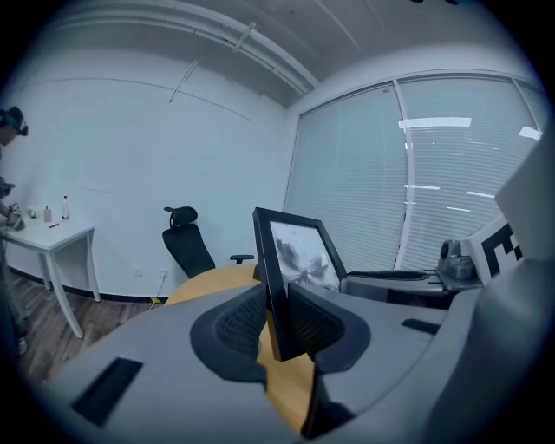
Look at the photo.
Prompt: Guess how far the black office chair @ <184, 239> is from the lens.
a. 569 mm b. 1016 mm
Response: b

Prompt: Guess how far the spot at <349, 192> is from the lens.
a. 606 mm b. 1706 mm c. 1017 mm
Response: c

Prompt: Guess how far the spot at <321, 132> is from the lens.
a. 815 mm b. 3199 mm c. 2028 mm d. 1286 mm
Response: d

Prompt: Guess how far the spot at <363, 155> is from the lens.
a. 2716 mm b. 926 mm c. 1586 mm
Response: b

